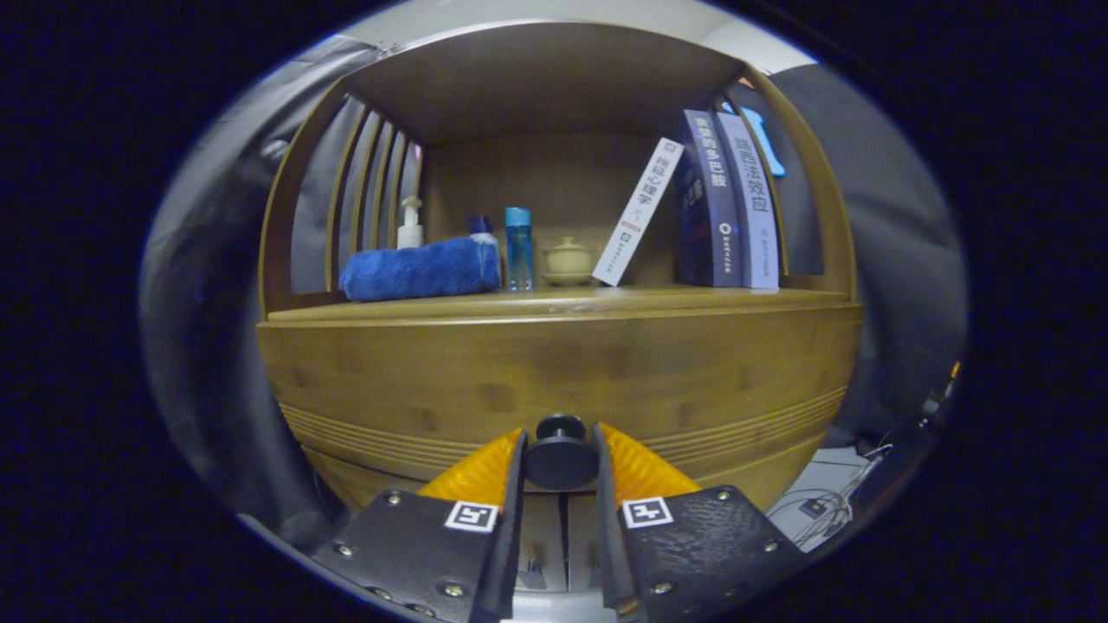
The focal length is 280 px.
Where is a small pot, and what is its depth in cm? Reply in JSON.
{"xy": [567, 258], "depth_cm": 38.3}
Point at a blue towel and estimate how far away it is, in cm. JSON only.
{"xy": [444, 269], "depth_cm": 25.5}
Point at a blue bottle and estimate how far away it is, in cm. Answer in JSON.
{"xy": [517, 217], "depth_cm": 39.4}
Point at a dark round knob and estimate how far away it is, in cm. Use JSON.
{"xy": [559, 457], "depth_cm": 11.0}
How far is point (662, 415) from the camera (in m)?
0.144
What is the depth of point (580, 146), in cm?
46.0
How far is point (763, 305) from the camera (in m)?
0.141
